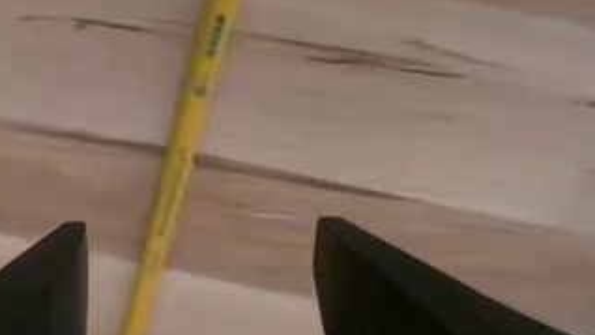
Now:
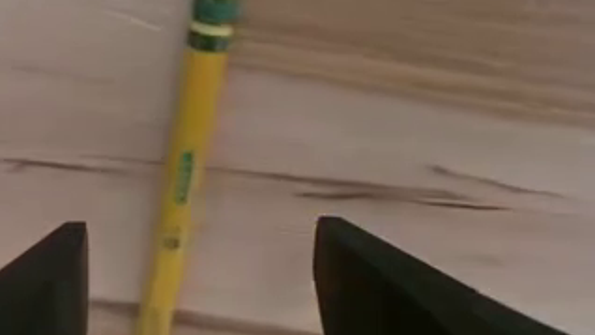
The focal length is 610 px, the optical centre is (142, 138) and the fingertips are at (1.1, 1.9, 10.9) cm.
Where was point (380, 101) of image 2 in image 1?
out of view
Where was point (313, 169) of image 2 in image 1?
[318, 37]
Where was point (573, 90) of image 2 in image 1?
out of view
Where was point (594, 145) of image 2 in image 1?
[537, 26]
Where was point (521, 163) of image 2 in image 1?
[480, 39]
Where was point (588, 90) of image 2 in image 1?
out of view
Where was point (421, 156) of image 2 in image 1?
[403, 31]
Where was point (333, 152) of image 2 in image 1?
[335, 23]
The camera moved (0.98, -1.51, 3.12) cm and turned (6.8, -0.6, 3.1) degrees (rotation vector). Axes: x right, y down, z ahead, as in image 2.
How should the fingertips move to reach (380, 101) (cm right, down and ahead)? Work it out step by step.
Match in image 1: out of view, so can't triangulate
Depth by eye ≈ 10.8 cm
Right of the camera = (x - centre x) × depth / focal length = (380 - 142) × 10.8 / 610 = 4.2 cm
Down from the camera = (y - centre y) × depth / focal length = (101 - 138) × 10.8 / 610 = -0.7 cm
Offset = (right, down, depth) - fingertips = (4.2, -0.7, 10.8) - (1.1, 1.9, 10.9) = (3.1, -2.6, -0.1) cm
Between the fingers? no
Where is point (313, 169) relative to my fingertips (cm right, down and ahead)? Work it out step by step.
Match in image 1: (318, 37)
Lens distortion: small
Without the rotation = (318, 37) rotated by (-6.8, 0.6, -3.1) degrees = (319, 101)
Shift in y = 101 - 169 = -68 px
Pixels from centre = 101 - 138 = -37 px
Depth = (focal length × move down - pixels from centre × move ahead) / shift = (610 × (-1.51) - (-37) × 3.12) / (-68) = (-921.1 - (-115.44)) / (-68) = -805.66 / (-68) = 11.8 cm
Right of the camera = (x - centre x) × depth / focal length = (313 - 142) × 11.8 / 610 = 3.3 cm
Down from the camera = (y - centre y) × depth / focal length = (169 - 138) × 11.8 / 610 = 0.6 cm
Offset = (right, down, depth) - fingertips = (3.3, 0.6, 11.8) - (1.1, 1.9, 10.9) = (2.2, -1.3, 0.9) cm
Between the fingers? maybe
